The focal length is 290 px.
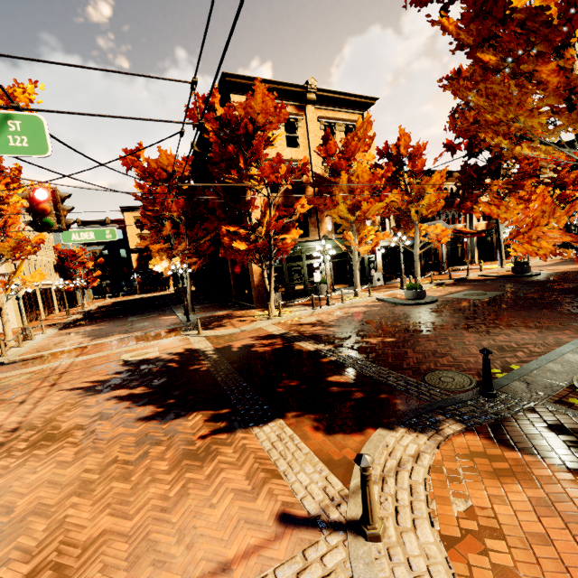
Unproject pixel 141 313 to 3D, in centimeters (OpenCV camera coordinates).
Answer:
(-1246, 210, 2439)

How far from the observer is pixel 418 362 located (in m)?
7.44

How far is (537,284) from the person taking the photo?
15.6 m

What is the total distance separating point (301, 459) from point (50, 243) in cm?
4431

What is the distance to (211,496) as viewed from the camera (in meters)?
3.92

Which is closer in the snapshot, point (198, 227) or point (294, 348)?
point (294, 348)

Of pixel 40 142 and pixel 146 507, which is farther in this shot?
pixel 146 507

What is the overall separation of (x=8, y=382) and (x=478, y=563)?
1367cm

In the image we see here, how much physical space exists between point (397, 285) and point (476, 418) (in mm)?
17178

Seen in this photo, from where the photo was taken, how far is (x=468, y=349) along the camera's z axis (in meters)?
7.92

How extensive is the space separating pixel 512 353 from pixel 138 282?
175 feet

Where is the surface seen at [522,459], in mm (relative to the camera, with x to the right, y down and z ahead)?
(3075, 2242, 3807)

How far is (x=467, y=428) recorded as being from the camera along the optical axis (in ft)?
15.0

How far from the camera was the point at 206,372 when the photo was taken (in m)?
8.63

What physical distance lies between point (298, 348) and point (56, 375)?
340 inches

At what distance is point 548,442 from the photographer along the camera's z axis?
3975mm

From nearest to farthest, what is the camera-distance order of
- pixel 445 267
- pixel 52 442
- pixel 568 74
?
pixel 568 74 → pixel 52 442 → pixel 445 267

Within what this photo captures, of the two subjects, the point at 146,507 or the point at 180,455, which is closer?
the point at 146,507

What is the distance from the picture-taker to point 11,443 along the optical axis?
19.5 ft

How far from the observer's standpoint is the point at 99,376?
31.3 feet

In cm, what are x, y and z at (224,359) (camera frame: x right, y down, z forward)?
(-214, 235, 957)

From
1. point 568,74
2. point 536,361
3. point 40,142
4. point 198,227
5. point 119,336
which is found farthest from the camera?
point 198,227

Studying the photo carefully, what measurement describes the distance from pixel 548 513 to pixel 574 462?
0.97 m
